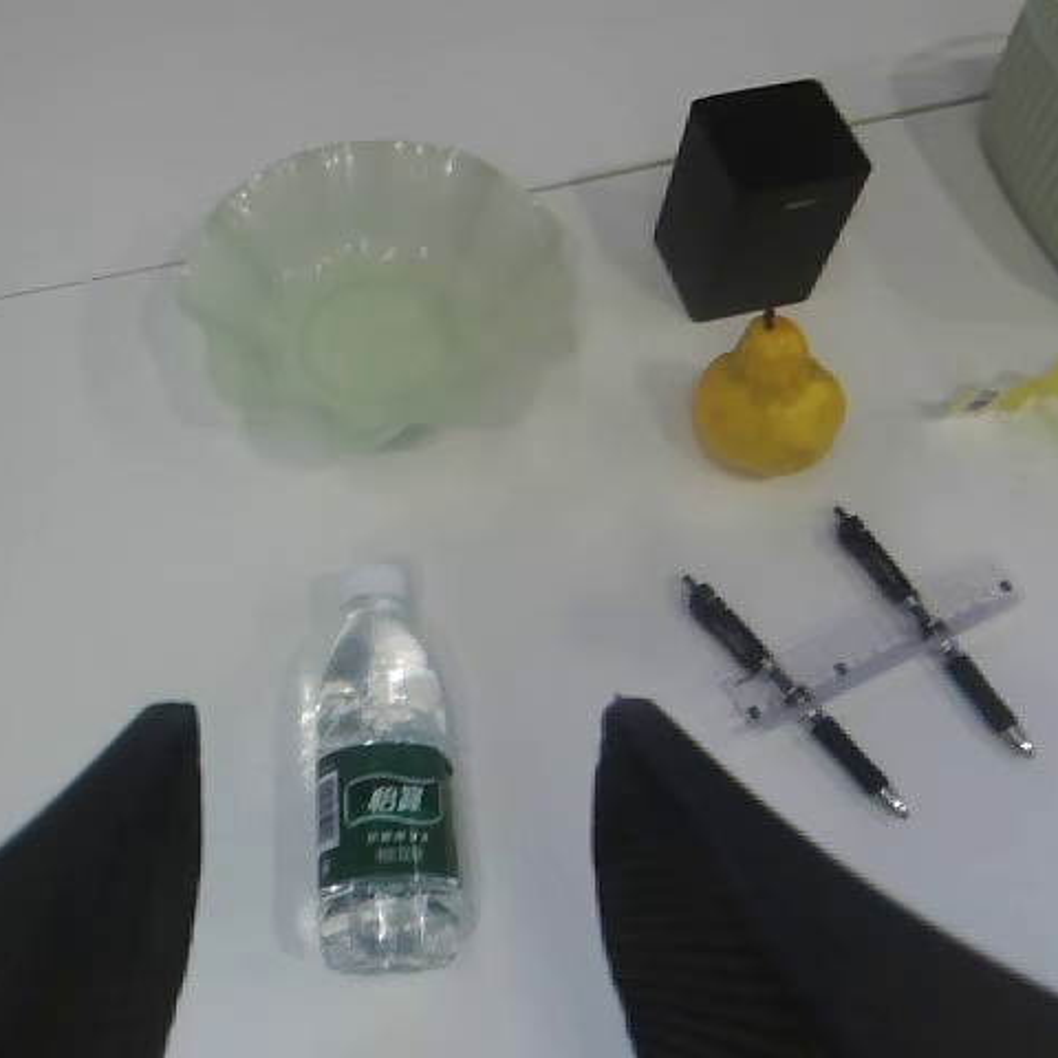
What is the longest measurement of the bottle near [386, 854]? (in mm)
179 mm
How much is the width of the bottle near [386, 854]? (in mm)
59 mm
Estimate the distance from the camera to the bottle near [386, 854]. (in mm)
443 mm
